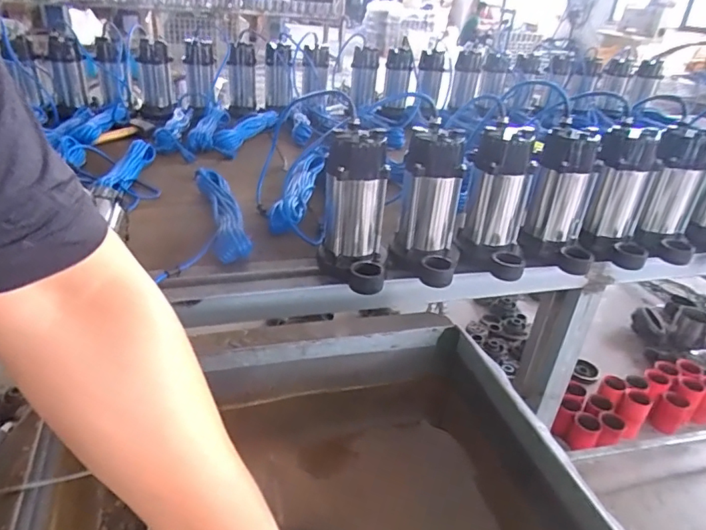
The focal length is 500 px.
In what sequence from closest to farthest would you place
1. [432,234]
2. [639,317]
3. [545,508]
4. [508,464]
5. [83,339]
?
[83,339]
[545,508]
[508,464]
[432,234]
[639,317]

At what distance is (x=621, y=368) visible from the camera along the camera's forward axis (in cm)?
191.2

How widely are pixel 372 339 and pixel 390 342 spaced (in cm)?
3.0

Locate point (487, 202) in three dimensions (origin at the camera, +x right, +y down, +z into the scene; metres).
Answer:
(0.239, -0.111, 0.903)

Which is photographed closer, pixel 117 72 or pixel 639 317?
pixel 117 72

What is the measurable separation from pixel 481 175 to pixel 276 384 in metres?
0.478

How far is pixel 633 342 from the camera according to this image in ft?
6.570

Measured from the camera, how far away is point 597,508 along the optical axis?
1.715ft

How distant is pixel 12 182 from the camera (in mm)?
237

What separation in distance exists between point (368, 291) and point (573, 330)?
1.703ft

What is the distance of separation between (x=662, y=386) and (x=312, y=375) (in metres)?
1.369

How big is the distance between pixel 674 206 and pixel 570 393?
32.68 inches

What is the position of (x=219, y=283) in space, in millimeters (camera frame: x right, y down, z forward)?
(-220, 30, 814)

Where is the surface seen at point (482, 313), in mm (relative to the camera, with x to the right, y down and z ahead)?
(534, 202, 2092)

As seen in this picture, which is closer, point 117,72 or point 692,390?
point 117,72

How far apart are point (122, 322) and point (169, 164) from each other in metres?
1.040

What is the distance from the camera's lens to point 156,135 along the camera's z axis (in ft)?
4.513

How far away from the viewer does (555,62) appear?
1874 mm

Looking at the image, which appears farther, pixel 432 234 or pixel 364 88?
pixel 364 88

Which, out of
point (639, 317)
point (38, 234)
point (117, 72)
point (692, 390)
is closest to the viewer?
point (38, 234)

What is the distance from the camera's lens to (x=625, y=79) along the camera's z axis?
6.434 ft

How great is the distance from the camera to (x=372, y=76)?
1.780 metres

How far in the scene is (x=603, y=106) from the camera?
6.582 ft
